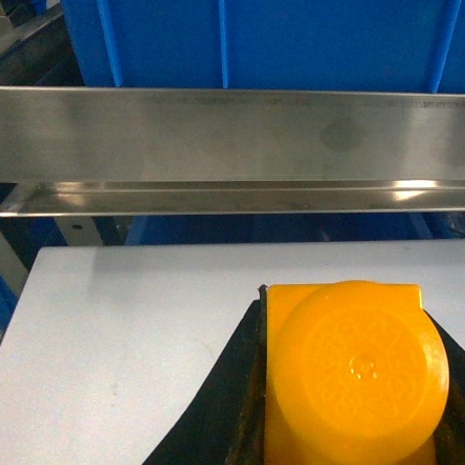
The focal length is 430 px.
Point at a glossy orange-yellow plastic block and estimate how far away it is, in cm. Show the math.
Pixel: (359, 367)
Opposite edges: (267, 372), (447, 372)
Size in the image = 447 - 267 = 180 px
True size ≈ 2.9 cm
Depth = focal length × true size / size in the image = 430 × 2.9 / 180 = 6.9 cm
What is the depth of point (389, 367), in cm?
6.6
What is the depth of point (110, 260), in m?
0.391
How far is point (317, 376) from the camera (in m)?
0.065
